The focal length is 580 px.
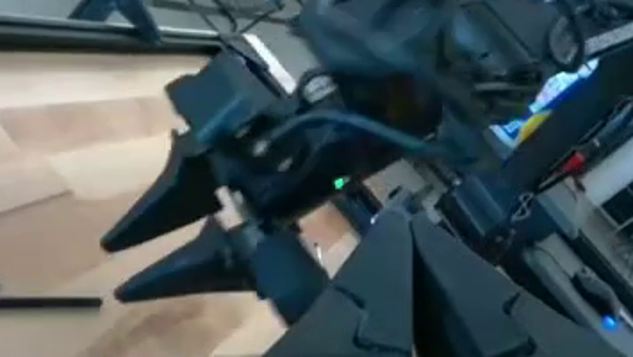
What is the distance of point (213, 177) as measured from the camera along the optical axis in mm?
346

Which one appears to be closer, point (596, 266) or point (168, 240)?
point (168, 240)

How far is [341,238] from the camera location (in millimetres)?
647

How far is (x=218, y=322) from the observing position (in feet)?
1.389

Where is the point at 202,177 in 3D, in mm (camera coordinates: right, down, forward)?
(-66, -1, 347)

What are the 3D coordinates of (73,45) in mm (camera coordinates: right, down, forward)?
(-208, -115, 506)

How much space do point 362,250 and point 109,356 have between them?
29.6 cm

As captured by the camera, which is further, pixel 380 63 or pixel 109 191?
pixel 109 191

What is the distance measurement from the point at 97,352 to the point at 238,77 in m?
0.174

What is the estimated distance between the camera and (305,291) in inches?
10.71

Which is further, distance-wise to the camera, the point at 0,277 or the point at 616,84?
the point at 616,84

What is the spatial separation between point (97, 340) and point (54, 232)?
7.4 centimetres

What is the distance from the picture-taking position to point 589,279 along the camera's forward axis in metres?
1.040

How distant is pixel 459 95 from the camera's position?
0.968 ft

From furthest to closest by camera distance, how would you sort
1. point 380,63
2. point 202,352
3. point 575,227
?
point 575,227, point 202,352, point 380,63

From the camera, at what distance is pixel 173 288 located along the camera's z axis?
324 millimetres

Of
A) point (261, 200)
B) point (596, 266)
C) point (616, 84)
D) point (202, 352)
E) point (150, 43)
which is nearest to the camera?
point (261, 200)

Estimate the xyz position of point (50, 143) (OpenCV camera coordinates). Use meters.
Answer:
(-0.186, -0.025, 0.419)

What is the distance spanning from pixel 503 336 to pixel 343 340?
1.8 cm

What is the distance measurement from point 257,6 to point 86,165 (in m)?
3.007

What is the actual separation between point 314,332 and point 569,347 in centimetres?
2.7

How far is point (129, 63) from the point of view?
1.847 ft

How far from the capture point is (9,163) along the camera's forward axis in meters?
0.382
